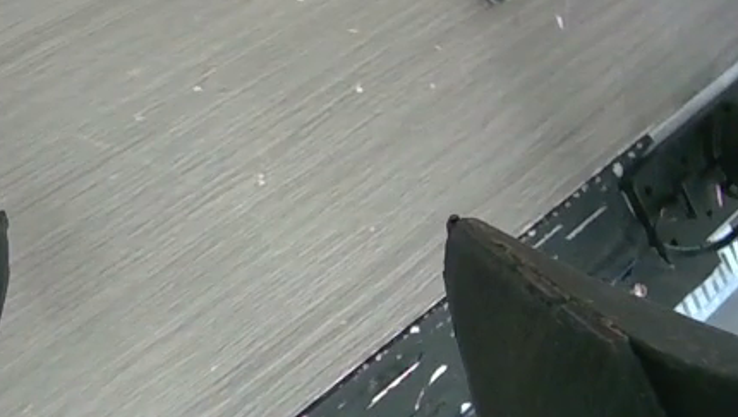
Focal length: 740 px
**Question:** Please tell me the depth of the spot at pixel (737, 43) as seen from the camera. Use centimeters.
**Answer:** 58.2 cm, roughly.

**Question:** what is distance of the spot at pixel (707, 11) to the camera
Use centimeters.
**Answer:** Roughly 56.8 cm from the viewpoint.

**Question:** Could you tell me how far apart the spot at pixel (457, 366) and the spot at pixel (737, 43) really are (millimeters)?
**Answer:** I'd say 330 mm.

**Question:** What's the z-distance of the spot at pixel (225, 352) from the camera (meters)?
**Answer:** The depth is 0.375 m.

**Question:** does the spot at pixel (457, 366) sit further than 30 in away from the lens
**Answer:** nope

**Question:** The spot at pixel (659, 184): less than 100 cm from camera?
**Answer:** yep

